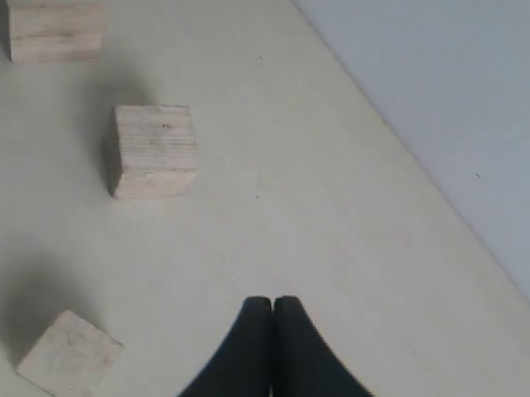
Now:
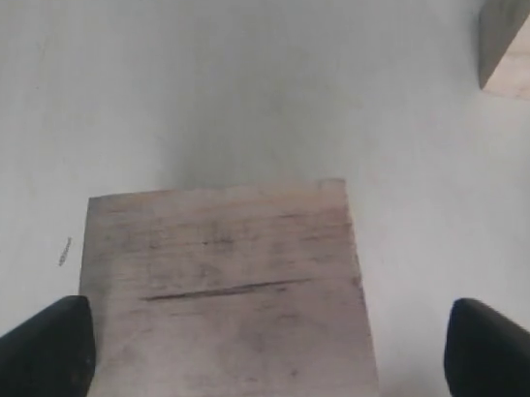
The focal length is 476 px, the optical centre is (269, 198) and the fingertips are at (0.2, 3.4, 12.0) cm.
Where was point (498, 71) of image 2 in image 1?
[13, 49]
